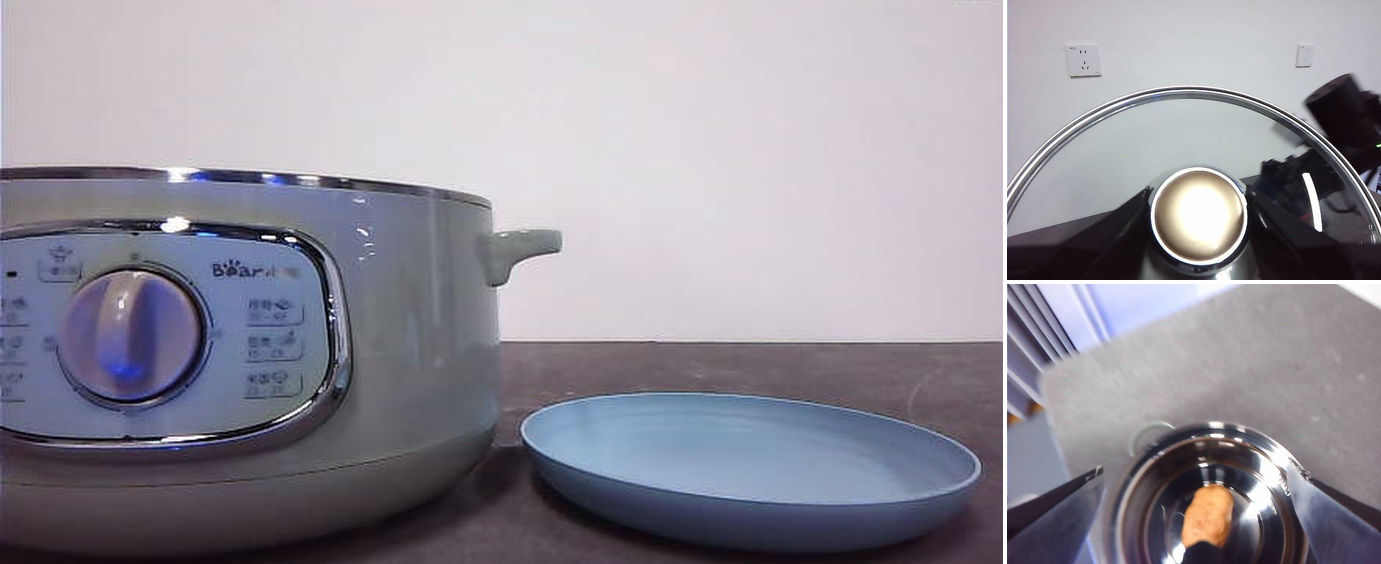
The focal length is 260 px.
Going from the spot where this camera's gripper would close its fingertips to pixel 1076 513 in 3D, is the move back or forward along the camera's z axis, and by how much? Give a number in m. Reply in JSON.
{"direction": "back", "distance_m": 0.032}

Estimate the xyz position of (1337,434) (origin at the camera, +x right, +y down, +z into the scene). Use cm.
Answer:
(24.5, 1.9, 46.8)

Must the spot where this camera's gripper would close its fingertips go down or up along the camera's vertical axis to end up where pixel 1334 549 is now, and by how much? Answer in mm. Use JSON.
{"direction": "down", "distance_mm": 20}

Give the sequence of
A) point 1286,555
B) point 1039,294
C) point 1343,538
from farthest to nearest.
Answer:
1. point 1039,294
2. point 1286,555
3. point 1343,538

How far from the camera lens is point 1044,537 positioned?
8.4 centimetres

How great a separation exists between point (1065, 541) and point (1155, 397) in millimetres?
467

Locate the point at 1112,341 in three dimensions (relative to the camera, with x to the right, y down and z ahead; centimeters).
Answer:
(-21.4, -20.3, 65.6)

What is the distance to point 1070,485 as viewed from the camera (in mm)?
106

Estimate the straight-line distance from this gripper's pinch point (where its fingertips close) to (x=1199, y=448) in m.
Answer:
0.23

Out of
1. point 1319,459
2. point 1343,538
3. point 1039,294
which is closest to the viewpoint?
point 1343,538

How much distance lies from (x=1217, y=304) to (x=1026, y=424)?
1.39 m

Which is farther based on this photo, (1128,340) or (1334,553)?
(1128,340)

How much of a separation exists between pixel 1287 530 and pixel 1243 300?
1.940ft

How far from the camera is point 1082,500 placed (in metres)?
0.10

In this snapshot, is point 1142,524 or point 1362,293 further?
point 1362,293

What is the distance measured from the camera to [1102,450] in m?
0.49

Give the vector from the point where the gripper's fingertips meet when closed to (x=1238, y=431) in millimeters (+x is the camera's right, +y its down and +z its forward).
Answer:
(51, -16, 201)

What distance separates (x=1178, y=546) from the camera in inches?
14.64

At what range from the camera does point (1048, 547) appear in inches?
3.39

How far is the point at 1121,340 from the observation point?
25.77 inches

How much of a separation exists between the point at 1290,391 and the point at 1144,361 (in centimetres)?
33.0

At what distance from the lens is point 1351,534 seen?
0.09 metres

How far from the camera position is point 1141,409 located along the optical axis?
53.8cm

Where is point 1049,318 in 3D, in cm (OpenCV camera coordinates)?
(-64.0, -45.0, 113.4)

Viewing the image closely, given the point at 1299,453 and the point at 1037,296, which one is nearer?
the point at 1299,453

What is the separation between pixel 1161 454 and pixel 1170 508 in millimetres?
103

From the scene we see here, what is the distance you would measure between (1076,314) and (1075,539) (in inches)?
51.12
